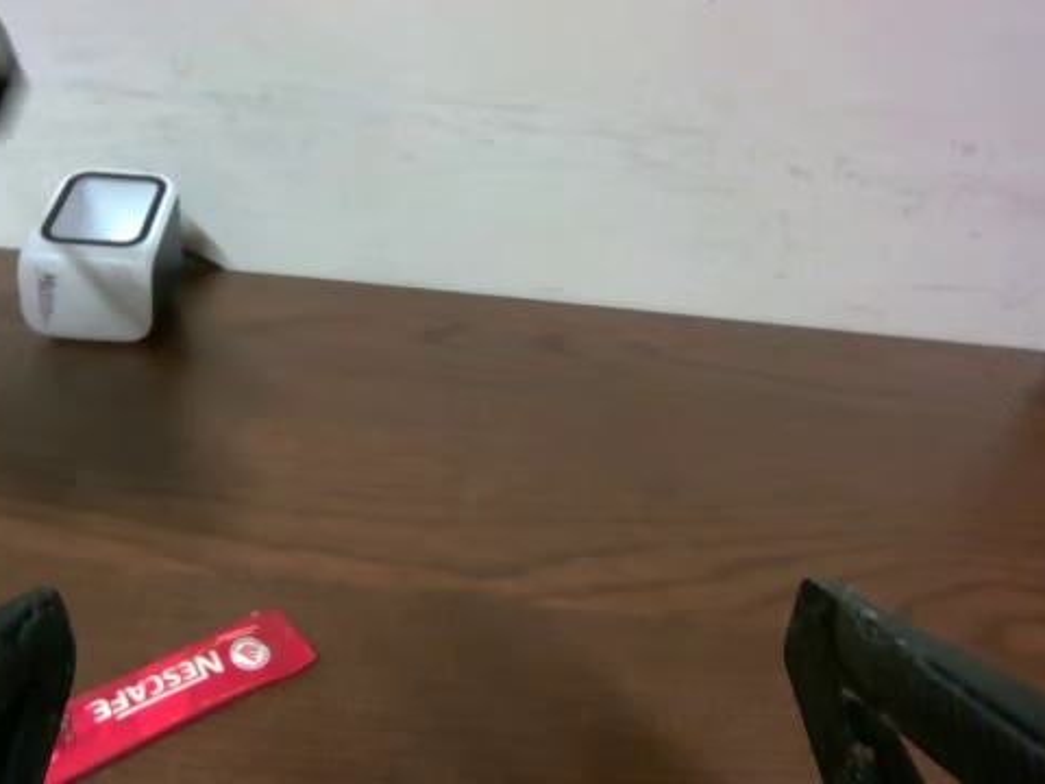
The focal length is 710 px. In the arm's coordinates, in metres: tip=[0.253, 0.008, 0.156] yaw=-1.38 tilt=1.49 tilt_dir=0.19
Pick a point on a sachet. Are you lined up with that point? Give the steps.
Sachet: pixel (175, 676)
Going straight down, the gripper lands: below the picture
Gap right in the picture: about -0.083 m
Gap up in the picture: about 0.111 m
Picture right, in the arm's axes = (cos(yaw), sin(yaw)) = (cos(-1.38), sin(-1.38)) = (0.190, -0.982)
Picture up, in the arm's axes = (-sin(yaw), cos(yaw)) = (0.982, 0.190)
Move = gap right * picture right + gap up * picture up = -0.083 * (0.190, -0.982) + 0.111 * (0.982, 0.190) = (0.093, 0.103) m
Goal = tip + move = (0.253, 0.008) + (0.093, 0.103) = (0.346, 0.111) m
Distance to move = sqrt(0.093^2 + 0.103^2) = 0.139 m
Lined up (within 0.02 m)? 0.139 >= 0.02, so no
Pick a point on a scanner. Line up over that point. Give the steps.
Scanner: pixel (103, 258)
Going straight down, the gripper lands: below the picture
Gap right in the picture: about -0.204 m
Gap up in the picture: about 0.373 m
Picture right, in the arm's axes = (cos(yaw), sin(yaw)) = (cos(-1.38), sin(-1.38)) = (0.190, -0.982)
Picture up, in the arm's axes = (-sin(yaw), cos(yaw)) = (0.982, 0.190)
Move = gap right * picture right + gap up * picture up = -0.204 * (0.190, -0.982) + 0.373 * (0.982, 0.190) = (0.328, 0.271) m
Goal = tip + move = (0.253, 0.008) + (0.328, 0.271) = (0.581, 0.279) m
Distance to move = sqrt(0.328^2 + 0.271^2) = 0.425 m
Already lined up (within 0.02 m)? 0.425 >= 0.02, so no
